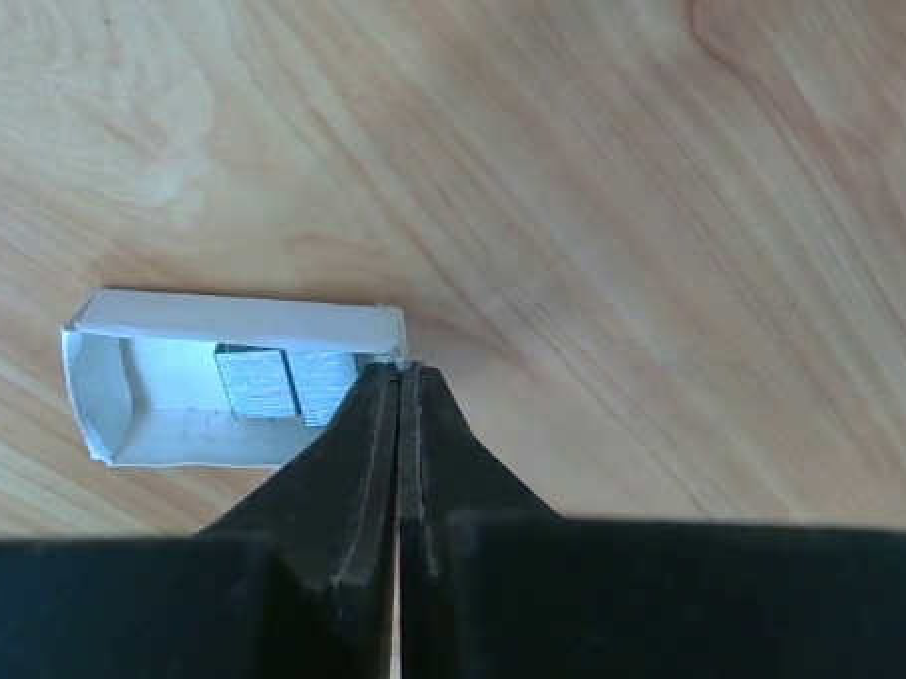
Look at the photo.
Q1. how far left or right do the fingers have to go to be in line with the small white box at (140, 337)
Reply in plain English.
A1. Maybe 4.1 cm to the left.

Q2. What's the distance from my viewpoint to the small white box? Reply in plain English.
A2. Somewhere near 15.6 cm.

